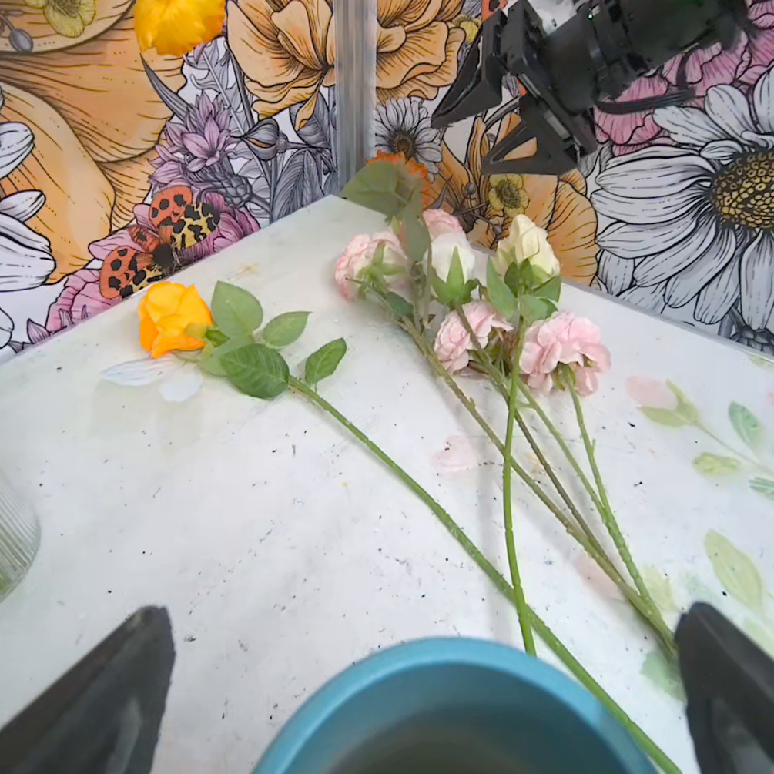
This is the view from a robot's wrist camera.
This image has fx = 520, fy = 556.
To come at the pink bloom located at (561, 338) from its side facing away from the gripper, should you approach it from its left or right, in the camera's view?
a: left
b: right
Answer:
b: right
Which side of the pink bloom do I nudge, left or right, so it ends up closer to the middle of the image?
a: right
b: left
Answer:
a: right
